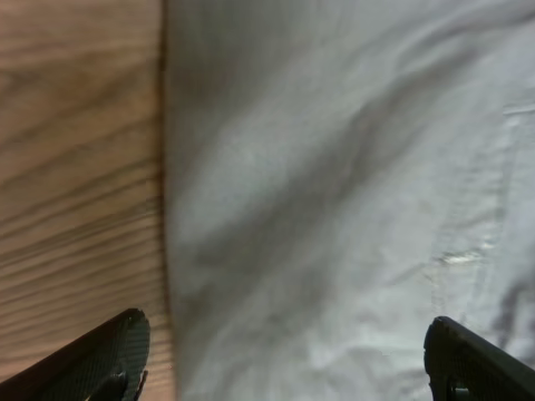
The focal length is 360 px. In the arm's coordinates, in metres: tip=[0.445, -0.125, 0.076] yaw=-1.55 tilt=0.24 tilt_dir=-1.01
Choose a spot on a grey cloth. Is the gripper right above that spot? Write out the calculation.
Grey cloth: at (406, 150)
Spot straight below the gripper: (251, 216)
Offset right in the picture ≈ 0.076 m
Offset up in the picture ≈ 0.028 m
Picture right, in the arm's axes = (cos(yaw), sin(yaw)) = (cos(-1.55), sin(-1.55)) = (0.021, -1.000)
Picture up, in the arm's axes = (-sin(yaw), cos(yaw)) = (1.000, 0.021)
Move = offset right * picture right + offset up * picture up = 0.076 * (0.021, -1.000) + 0.028 * (1.000, 0.021) = (0.030, -0.075) m
Goal = tip + move = (0.445, -0.125) + (0.030, -0.075) = (0.475, -0.200) m
Length of the move = sqrt(0.030^2 + (-0.075)^2) = 0.081 m
Lined up (within 0.02 m)? 0.081 >= 0.02, so no
